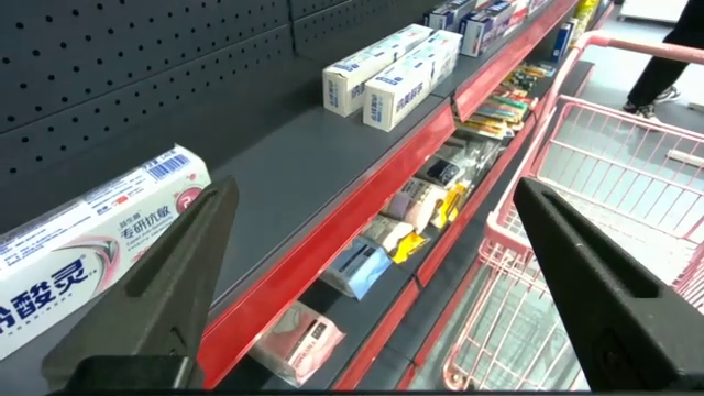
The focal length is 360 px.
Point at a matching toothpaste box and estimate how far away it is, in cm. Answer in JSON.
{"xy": [360, 263], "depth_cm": 75.2}
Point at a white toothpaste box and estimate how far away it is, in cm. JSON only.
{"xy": [74, 249], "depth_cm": 25.0}
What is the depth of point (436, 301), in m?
1.182
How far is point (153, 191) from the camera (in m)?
0.278
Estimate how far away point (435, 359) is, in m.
1.140
